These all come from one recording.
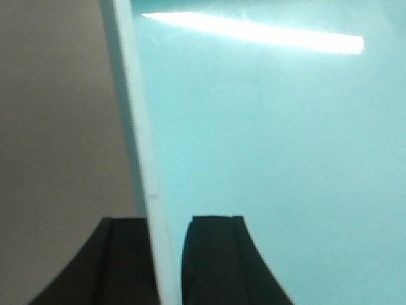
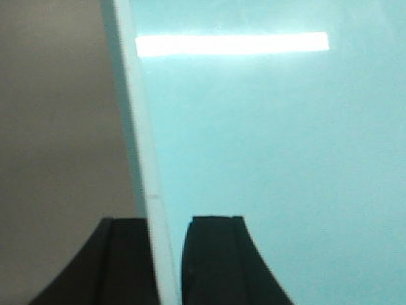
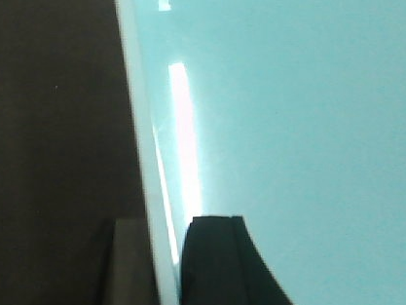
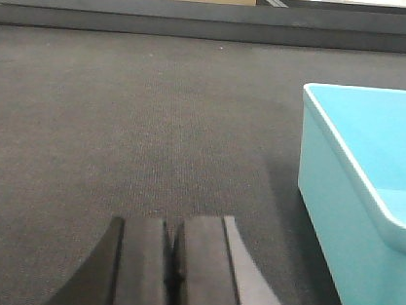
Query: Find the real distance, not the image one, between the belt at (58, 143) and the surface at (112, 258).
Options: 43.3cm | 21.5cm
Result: 43.3cm
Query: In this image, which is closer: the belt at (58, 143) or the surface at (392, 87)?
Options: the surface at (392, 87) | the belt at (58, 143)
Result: the belt at (58, 143)
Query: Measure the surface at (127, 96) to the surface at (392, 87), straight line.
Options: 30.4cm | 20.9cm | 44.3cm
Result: 44.3cm
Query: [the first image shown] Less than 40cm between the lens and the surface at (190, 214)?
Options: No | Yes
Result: Yes
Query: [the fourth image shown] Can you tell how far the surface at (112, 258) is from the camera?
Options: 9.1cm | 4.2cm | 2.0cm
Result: 9.1cm
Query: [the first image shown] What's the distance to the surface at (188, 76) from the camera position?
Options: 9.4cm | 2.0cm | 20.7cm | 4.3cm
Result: 20.7cm
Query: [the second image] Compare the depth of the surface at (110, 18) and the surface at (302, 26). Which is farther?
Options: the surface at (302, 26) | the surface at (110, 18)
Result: the surface at (302, 26)
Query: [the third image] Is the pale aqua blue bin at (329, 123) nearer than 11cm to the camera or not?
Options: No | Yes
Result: No
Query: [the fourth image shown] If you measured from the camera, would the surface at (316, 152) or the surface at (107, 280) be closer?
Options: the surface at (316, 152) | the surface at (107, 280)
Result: the surface at (107, 280)
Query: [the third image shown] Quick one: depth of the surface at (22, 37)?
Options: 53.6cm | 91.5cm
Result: 53.6cm
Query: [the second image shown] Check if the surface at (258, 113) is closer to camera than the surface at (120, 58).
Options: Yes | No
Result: No
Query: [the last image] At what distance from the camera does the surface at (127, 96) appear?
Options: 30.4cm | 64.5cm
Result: 64.5cm
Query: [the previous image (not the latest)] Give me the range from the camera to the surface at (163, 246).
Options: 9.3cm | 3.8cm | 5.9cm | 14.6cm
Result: 9.3cm
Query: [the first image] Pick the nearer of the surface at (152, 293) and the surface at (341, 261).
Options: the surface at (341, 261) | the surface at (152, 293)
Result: the surface at (152, 293)
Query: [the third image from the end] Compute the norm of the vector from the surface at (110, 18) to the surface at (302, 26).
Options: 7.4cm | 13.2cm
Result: 13.2cm
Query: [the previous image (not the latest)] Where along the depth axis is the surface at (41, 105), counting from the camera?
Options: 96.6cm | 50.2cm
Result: 50.2cm
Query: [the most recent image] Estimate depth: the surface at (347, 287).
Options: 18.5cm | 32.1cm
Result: 32.1cm
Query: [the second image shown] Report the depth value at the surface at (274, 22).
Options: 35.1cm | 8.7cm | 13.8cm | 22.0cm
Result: 22.0cm
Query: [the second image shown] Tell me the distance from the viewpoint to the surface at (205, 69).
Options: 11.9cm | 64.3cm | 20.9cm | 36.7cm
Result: 20.9cm
